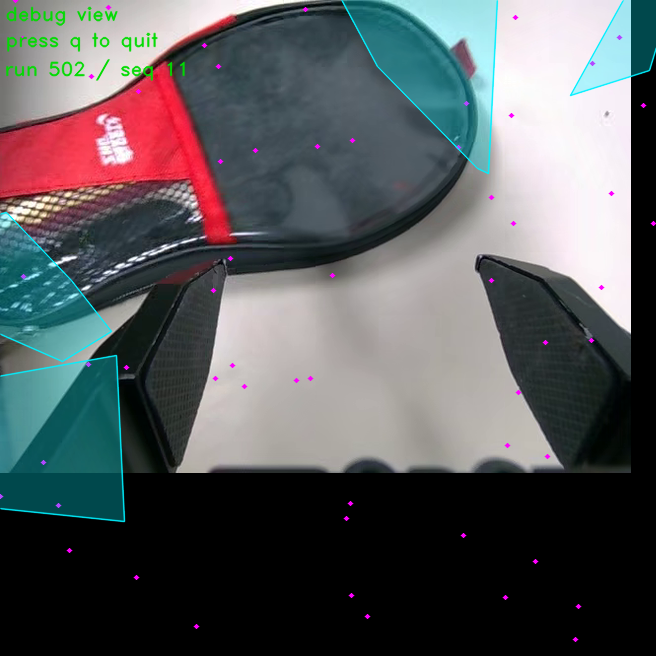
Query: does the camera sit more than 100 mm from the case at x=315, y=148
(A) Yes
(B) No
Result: (A) Yes
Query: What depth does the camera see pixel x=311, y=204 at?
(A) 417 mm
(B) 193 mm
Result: (B) 193 mm
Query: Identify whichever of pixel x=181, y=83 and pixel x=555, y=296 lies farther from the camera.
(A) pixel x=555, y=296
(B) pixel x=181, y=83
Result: (B) pixel x=181, y=83
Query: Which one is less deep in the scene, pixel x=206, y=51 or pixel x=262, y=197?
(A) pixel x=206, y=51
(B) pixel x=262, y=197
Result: (B) pixel x=262, y=197
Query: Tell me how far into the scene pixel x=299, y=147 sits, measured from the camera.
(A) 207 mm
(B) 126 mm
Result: (A) 207 mm
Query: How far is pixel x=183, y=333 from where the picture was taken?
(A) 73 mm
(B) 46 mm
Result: (A) 73 mm
